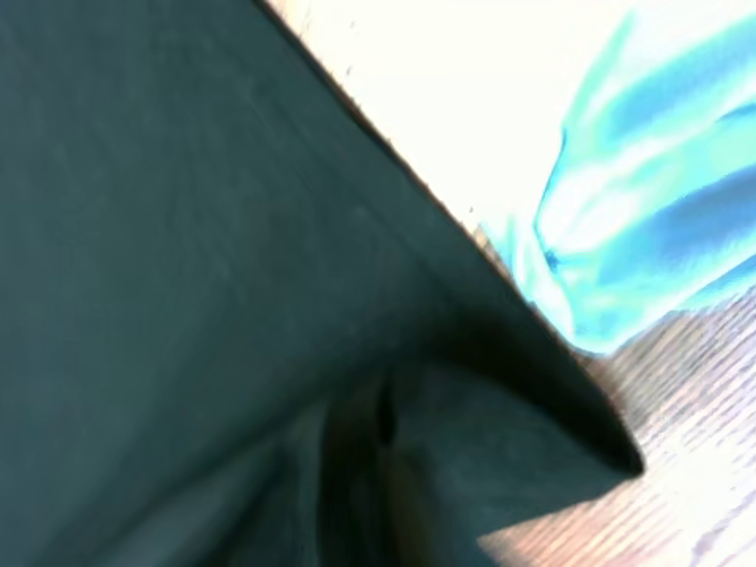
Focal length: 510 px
<question>From the wrist camera view, how far is the black cloth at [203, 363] from the fingertips in centimeters?</question>
<answer>14.8</answer>
